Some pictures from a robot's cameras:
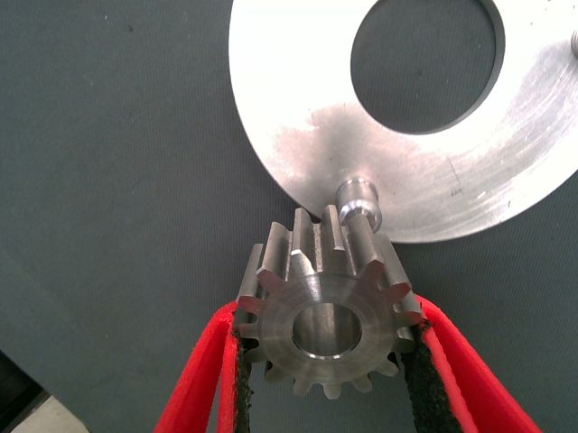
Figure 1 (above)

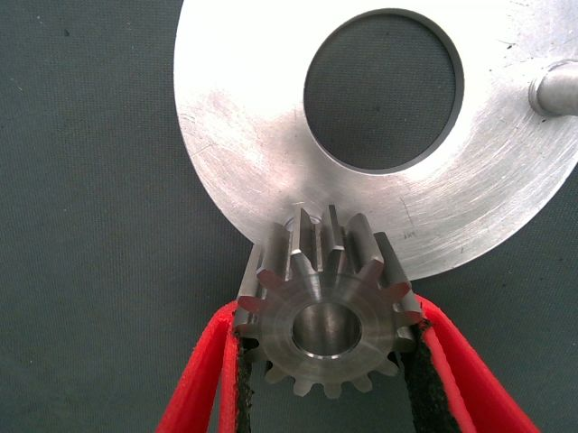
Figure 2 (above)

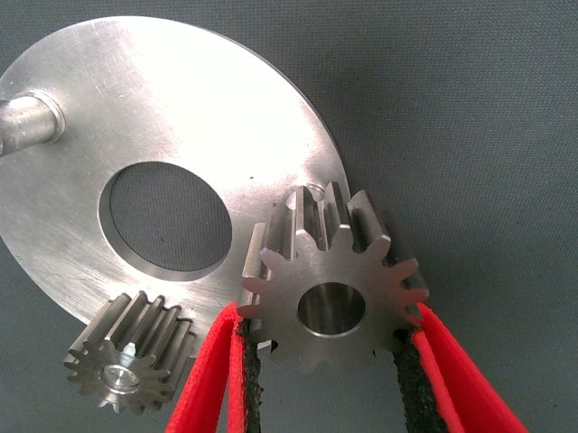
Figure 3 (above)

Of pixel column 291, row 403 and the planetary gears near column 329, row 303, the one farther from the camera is pixel column 291, row 403.
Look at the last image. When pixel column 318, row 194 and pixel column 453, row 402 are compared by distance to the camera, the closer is pixel column 453, row 402.
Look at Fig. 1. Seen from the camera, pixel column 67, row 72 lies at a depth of 14.0 centimeters.
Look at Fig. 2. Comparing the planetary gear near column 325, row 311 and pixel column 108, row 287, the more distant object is pixel column 108, row 287.
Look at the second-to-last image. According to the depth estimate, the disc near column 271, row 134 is 11.9 centimeters from the camera.
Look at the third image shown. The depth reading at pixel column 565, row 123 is 11.1 centimeters.
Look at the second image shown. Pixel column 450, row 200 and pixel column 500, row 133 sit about 2.6 centimeters from each other.
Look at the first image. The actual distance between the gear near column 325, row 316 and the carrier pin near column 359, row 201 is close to 4.8 centimeters.
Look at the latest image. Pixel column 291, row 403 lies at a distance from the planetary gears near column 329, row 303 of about 12.2 centimeters.
